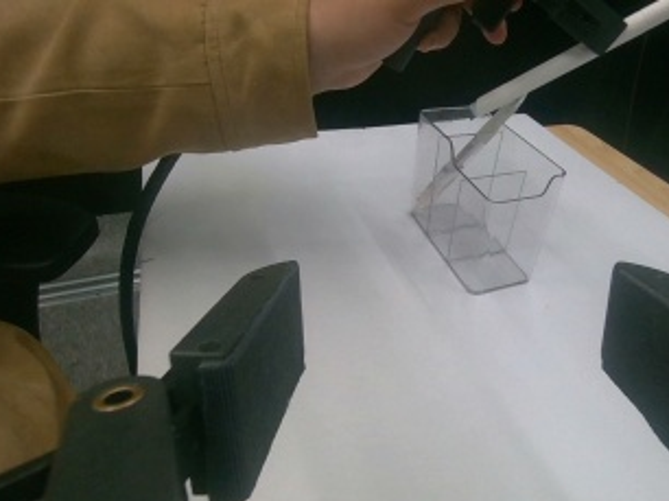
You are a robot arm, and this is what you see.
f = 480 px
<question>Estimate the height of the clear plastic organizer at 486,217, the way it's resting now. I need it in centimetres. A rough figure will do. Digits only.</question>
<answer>10</answer>
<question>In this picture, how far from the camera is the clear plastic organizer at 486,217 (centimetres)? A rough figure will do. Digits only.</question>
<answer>33</answer>
